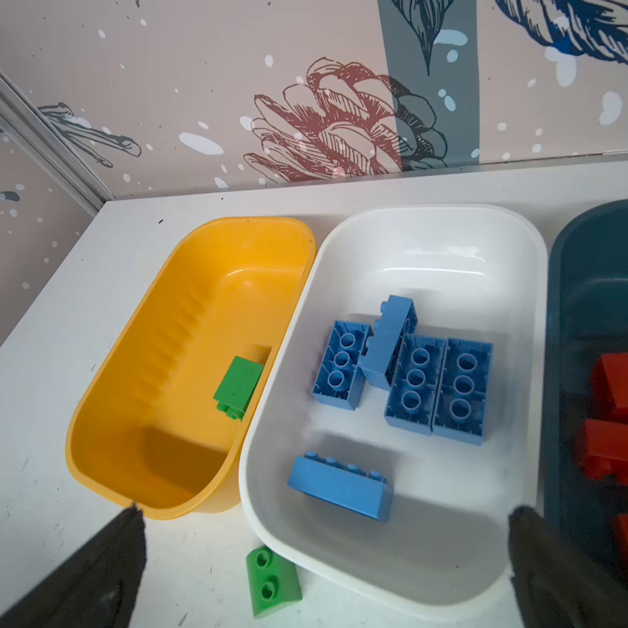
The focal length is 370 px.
For the blue brick at column 355, row 489 to get to the white container at column 460, row 259, it must be dragged across the image to the right.
the yellow tub at column 153, row 446 is the destination; in depth from the camera, the green lego at column 272, row 573 goes farther
The green lego at column 272, row 573 is placed, relative to the white container at column 460, row 259, to the left in this shot.
To reach the horizontal middle of the picture, the yellow tub at column 153, row 446 must slide right.
depth from camera, the blue brick at column 355, row 489 vs the yellow tub at column 153, row 446: closer
Vertical direction in the photo, the green lego at column 272, row 573 to the white container at column 460, row 259: up.
